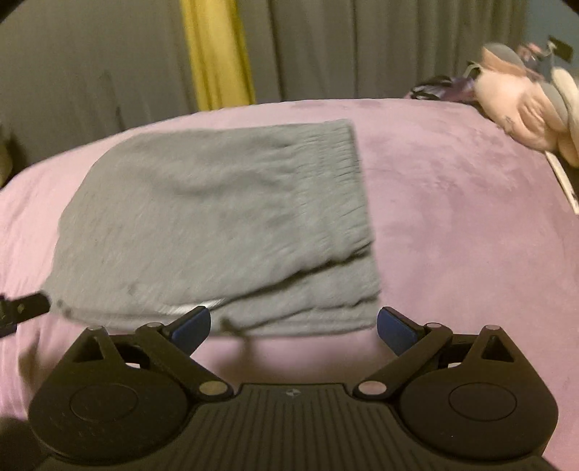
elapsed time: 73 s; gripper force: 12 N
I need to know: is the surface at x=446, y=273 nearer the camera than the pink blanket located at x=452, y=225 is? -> Yes
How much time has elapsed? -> 73 s
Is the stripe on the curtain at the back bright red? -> No, the stripe on the curtain is yellow.
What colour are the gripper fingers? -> The gripper fingers are black.
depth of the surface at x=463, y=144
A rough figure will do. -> 13 inches
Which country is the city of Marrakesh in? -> Marrakesh is in Morocco.
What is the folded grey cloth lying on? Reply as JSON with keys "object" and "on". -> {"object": "folded grey cloth", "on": "pink surface"}
